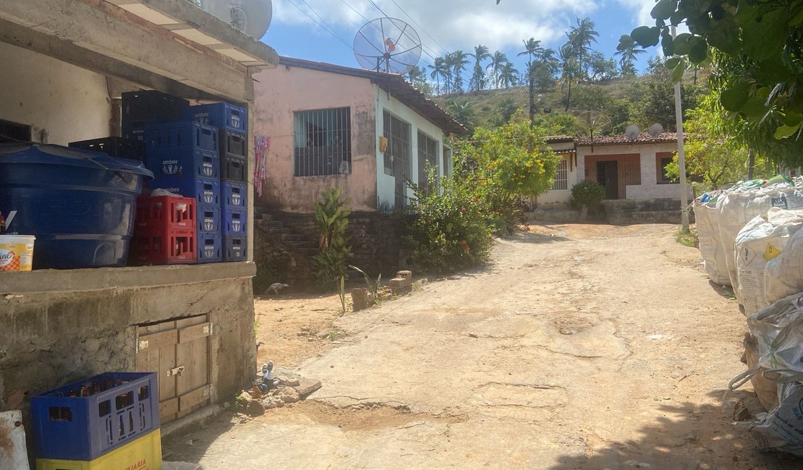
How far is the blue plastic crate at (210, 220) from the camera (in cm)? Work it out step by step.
Opposite edges: (208, 205), (208, 233)
True size ≈ 22.1 cm
Size in the image = 233 - 205 = 28 px
Focal length ≈ 600 px
Depth = focal length × true size / size in the image = 600 × 22.1 / 28 = 473.6 cm
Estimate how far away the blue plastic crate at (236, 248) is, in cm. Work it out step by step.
Opposite edges: (234, 234), (234, 261)
True size ≈ 22.8 cm
Size in the image = 261 - 234 = 27 px
Depth = focal length × true size / size in the image = 600 × 22.8 / 27 = 506.7 cm
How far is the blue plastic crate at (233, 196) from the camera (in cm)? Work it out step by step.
Opposite edges: (233, 182), (233, 207)
True size ≈ 21.5 cm
Size in the image = 207 - 182 = 25 px
Depth = focal length × true size / size in the image = 600 × 21.5 / 25 = 516.0 cm
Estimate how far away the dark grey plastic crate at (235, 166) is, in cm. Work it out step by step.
Opposite edges: (233, 155), (233, 181)
True size ≈ 22.1 cm
Size in the image = 181 - 155 = 26 px
Depth = focal length × true size / size in the image = 600 × 22.1 / 26 = 510.0 cm
